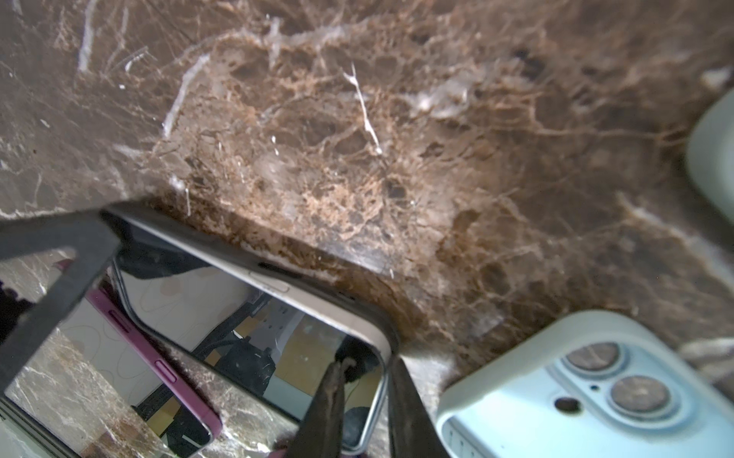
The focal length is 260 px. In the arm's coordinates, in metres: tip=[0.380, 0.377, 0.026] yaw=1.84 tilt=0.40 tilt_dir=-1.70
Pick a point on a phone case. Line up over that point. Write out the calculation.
Phone case: pixel (575, 388)
Going straight down, the gripper lands at: (365, 371)
Offset right in the picture ≈ 0.066 m
Offset up in the picture ≈ 0.008 m, ignoring height (the point only appears below the landing spot because of the viewpoint)
Picture right, in the arm's axes = (cos(yaw), sin(yaw)) = (cos(1.84), sin(1.84)) = (-0.266, 0.964)
Picture up, in the arm's axes = (-sin(yaw), cos(yaw)) = (-0.964, -0.266)
Move = offset right · picture right + offset up · picture up = 0.066 · (-0.266, 0.964) + 0.008 · (-0.964, -0.266) = (-0.025, 0.061) m
New position = tip + move = (0.380, 0.377) + (-0.025, 0.061) = (0.355, 0.438) m
Distance to move = √((-0.025)² + 0.061²) = 0.066 m
Lined up already (within 0.02 m)? 0.066 ≥ 0.02, so no
